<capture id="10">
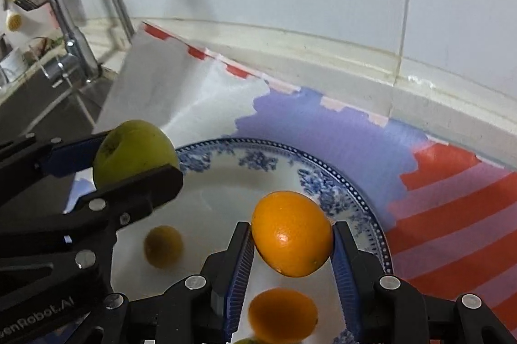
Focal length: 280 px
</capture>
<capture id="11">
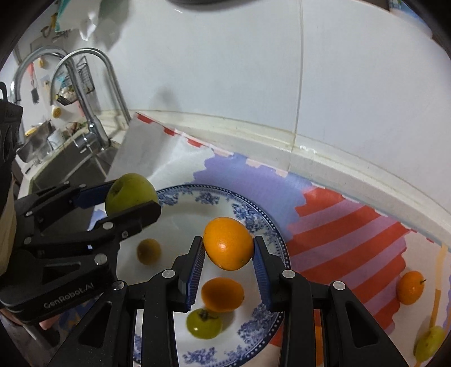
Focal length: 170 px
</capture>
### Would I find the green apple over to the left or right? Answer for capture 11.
left

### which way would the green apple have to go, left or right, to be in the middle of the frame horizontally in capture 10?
right

